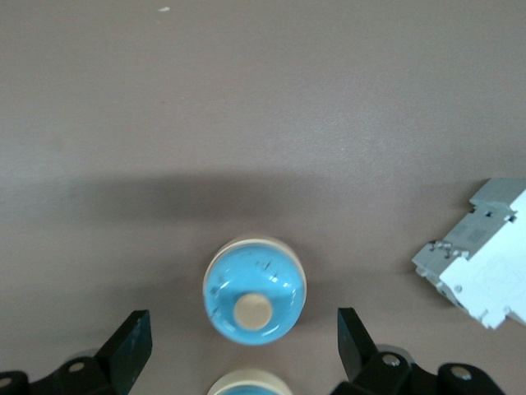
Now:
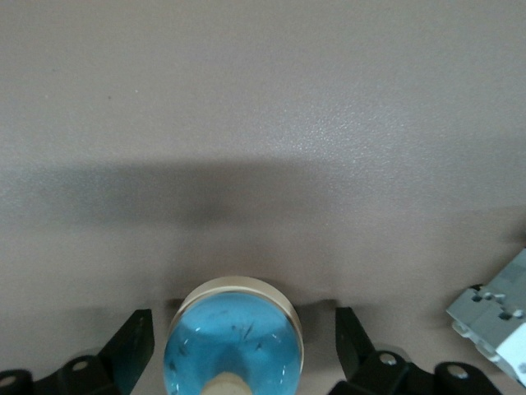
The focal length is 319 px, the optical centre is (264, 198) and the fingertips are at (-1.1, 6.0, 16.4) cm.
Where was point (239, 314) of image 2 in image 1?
[261, 255]
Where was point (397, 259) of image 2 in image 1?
[375, 225]
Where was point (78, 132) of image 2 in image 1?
[139, 129]
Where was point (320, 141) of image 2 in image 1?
[317, 133]
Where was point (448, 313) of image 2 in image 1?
[413, 262]
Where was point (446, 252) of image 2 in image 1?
[411, 216]
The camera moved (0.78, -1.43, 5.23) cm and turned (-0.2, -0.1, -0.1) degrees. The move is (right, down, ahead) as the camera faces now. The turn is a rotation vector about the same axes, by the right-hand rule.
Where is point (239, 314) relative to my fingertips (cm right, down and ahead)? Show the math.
In image 1: (261, 255)
Lens distortion: small
Without the rotation = (261, 255) rotated by (0.2, 0.1, 0.1) degrees = (261, 254)
Disparity in y = 254 − 314 = -60 px
Pixels from centre = 254 − 198 = 56 px
Depth = (focal length × move down − pixels from centre × move ahead) / disparity = (319 × (-1.43) − 56 × 5.23) / (-60) = (-456.17 − 292.88) / (-60) = -749.05 / (-60) = 12.5 cm
Right of the camera = (x − centre x) × depth / focal length = (239 − 264) × 12.5 / 319 = -1.0 cm
Down from the camera = (y − centre y) × depth / focal length = (314 − 198) × 12.5 / 319 = 4.5 cm
From the fingertips = (right, down, depth) − fingertips = (-1.0, 4.5, 12.5) − (-1.1, 6.0, 16.4) = (0.1, -1.5, -3.9) cm
Between the fingers? no
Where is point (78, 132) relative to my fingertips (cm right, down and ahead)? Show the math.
In image 1: (139, 129)
Lens distortion: small
Without the rotation = (139, 129) rotated by (0.2, 0.1, 0.1) degrees = (140, 128)
Disparity in x = 140 − 78 = 62 px
Pixels from centre = 140 − 264 = -124 px
Depth = (focal length × move right − pixels from centre × move ahead) / disparity = (319 × 0.78 − (-124) × 5.23) / 62 = (248.82 − (-648.52)) / 62 = 897.34 / 62 = 14.5 cm
Right of the camera ≈ -8.6 cm
Down from the camera ≈ -3.1 cm
From the fingertips = (right, down, depth) − fingertips = (-8.6, -3.1, 14.5) − (-1.1, 6.0, 16.4) = (-7.5, -9.1, -1.9) cm
Between the fingers? no
